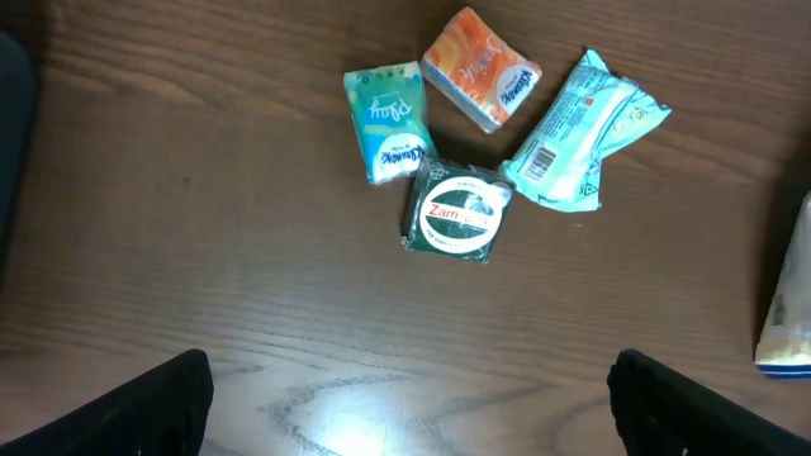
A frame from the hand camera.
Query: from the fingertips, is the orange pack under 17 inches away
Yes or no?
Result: yes
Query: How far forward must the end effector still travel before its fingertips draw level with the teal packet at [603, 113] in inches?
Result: 8.9 inches
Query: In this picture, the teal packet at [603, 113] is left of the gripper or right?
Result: right
